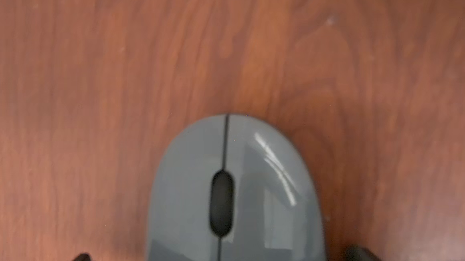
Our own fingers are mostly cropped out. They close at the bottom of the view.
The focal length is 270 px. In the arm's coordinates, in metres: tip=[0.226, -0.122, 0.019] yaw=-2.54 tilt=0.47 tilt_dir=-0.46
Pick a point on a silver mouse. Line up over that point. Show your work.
Silver mouse: at (267, 225)
Going straight down, the gripper lands at: (225, 259)
Error right in the picture ≈ 0.014 m
Error up in the picture ≈ 0.016 m
Picture right, in the arm's axes = (cos(yaw), sin(yaw)) = (cos(-2.54), sin(-2.54)) = (-0.824, -0.566)
Picture up, in the arm's axes = (-sin(yaw), cos(yaw)) = (0.566, -0.824)
Move = error right × picture right + error up × picture up = 0.014 × (-0.824, -0.566) + 0.016 × (0.566, -0.824) = (-0.002, -0.021) m
Target = tip + move = (0.226, -0.122) + (-0.002, -0.021) = (0.224, -0.143) m
Distance to move = √((-0.002)² + (-0.021)²) = 0.021 m
Lined up before the move (within 0.02 m)? 0.021 ≥ 0.02, so no
